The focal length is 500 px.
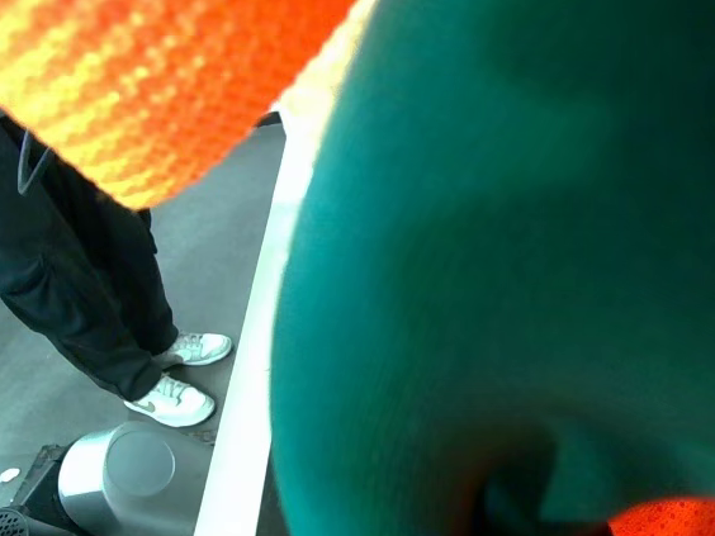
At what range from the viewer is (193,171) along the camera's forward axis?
8.4 cm

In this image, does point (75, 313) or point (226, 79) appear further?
point (75, 313)

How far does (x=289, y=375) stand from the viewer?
61mm

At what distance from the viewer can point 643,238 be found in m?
0.060

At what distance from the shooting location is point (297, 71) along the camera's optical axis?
77 millimetres

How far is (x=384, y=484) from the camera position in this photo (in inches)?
2.52

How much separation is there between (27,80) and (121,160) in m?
0.016

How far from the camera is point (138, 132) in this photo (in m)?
0.073

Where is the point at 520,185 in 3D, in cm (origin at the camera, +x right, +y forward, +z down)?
(1.9, 5.9, -1.0)

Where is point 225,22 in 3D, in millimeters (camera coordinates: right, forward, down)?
(-18, 68, -34)

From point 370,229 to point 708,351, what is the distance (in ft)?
0.152

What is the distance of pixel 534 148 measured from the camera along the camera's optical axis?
58 millimetres

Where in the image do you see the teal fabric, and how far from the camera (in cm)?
[529, 246], 6.1 cm

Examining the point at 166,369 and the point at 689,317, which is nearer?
the point at 689,317

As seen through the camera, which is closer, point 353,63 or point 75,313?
point 353,63

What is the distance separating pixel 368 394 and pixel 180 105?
4.9cm

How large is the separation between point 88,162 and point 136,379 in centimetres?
112.3

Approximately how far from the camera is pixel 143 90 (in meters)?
0.070
